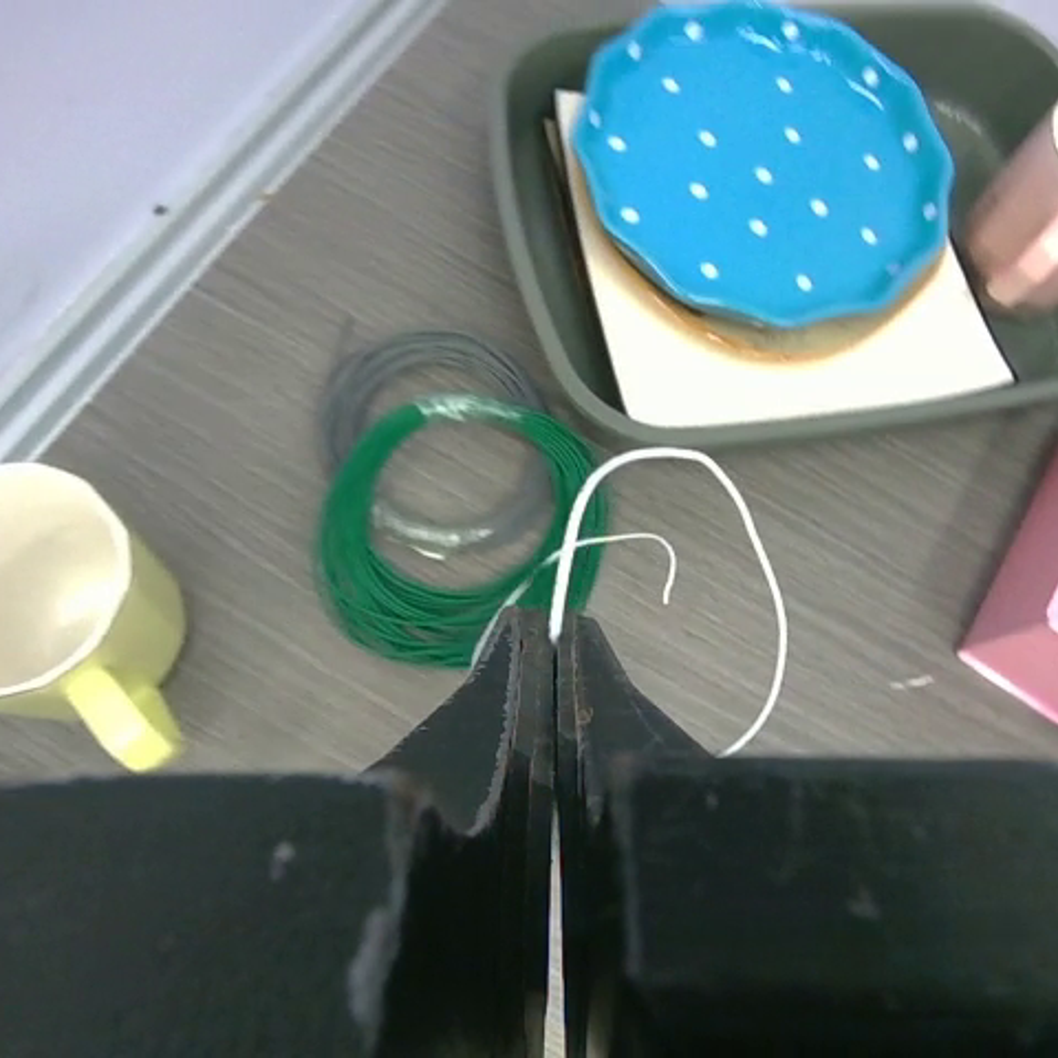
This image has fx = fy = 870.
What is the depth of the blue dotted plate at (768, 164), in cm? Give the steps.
Actual size ~ 19.2 cm
Opposite edges: (579, 123), (947, 203)
Size in pixels = sqrt((947 - 579)**2 + (203 - 123)**2) = 377 px
Depth = focal length * actual size / size in pixels = 870 * 19.2 / 377 = 44.3 cm
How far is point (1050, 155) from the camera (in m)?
0.415
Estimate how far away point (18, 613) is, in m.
0.342
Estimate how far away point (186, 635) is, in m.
0.393
